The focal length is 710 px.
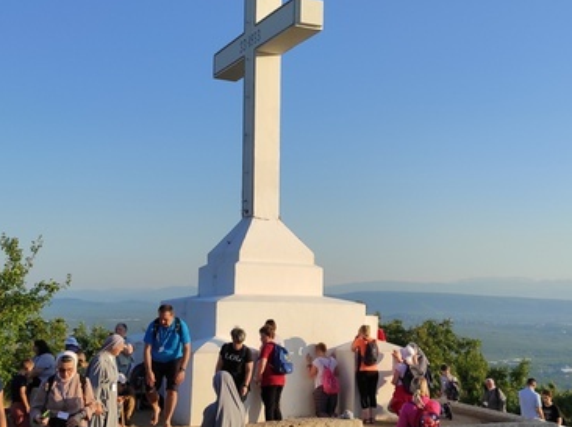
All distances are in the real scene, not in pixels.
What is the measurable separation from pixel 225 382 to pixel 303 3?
5512 mm

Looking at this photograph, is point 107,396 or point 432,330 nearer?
point 107,396

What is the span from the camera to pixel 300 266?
9681 millimetres

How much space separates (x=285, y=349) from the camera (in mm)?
8562

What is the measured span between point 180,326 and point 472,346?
29513 mm

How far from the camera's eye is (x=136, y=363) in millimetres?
8882

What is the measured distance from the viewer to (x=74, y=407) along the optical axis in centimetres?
570

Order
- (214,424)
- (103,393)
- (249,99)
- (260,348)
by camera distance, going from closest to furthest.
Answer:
1. (214,424)
2. (103,393)
3. (260,348)
4. (249,99)

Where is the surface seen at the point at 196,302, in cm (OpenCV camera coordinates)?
(-116, 115, 905)

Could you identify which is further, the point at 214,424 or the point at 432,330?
the point at 432,330

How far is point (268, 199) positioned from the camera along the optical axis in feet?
32.6

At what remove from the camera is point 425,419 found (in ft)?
20.3

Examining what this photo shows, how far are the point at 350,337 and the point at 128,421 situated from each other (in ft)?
10.1

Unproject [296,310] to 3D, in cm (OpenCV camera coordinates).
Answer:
(13, 124, 904)

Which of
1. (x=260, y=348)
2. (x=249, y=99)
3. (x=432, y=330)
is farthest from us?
(x=432, y=330)

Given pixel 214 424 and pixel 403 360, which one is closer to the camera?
pixel 214 424

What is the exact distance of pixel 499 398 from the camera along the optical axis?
13.0 m

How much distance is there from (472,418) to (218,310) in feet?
14.2

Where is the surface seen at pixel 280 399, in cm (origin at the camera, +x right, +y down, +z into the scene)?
(-7, 229, 863)

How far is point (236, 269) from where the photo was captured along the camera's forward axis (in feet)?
30.0

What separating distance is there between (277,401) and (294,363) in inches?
28.5

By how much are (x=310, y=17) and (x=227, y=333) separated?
13.6 feet

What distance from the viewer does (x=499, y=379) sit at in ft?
111
